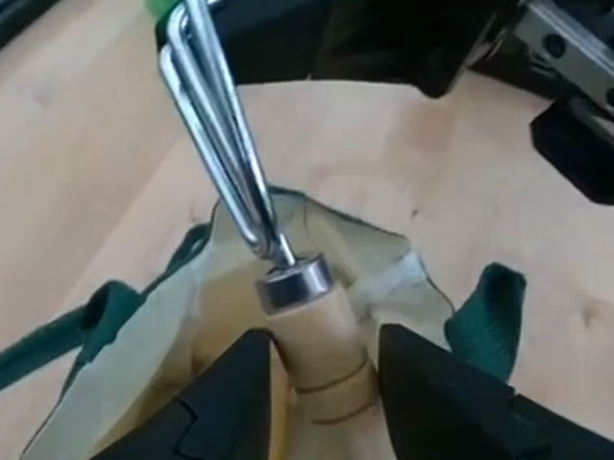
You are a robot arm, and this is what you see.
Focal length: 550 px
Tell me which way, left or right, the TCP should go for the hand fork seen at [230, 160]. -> left
